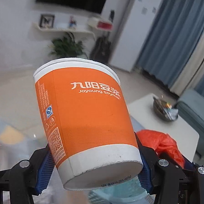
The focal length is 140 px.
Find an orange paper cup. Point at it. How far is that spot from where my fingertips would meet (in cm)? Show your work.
Where the fingertips would meet: at (94, 138), depth ≈ 13.1 cm
Orange paper cup: at (86, 119), depth ≈ 8.2 cm
Forward = object depth − fingertip depth = 8.2 − 13.1 = -4.9 cm
Right of the fingertips ≈ -0.5 cm
Down from the fingertips ≈ -2.4 cm
Distance = √(forward² + right² + down²) = √((-4.9)² + (-0.5)² + (-2.4)²) = 5.5 cm
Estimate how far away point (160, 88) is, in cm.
255.9
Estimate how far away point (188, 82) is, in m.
2.091
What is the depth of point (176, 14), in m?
1.854
